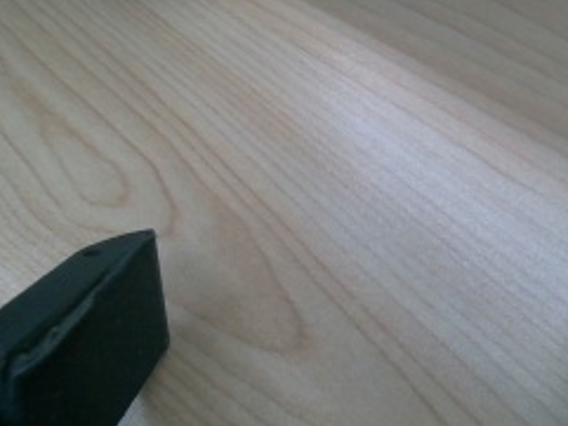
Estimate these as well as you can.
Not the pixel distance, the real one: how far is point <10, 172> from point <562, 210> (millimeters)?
74 millimeters
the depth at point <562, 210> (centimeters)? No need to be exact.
6 centimeters
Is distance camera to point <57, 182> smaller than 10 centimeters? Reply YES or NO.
YES
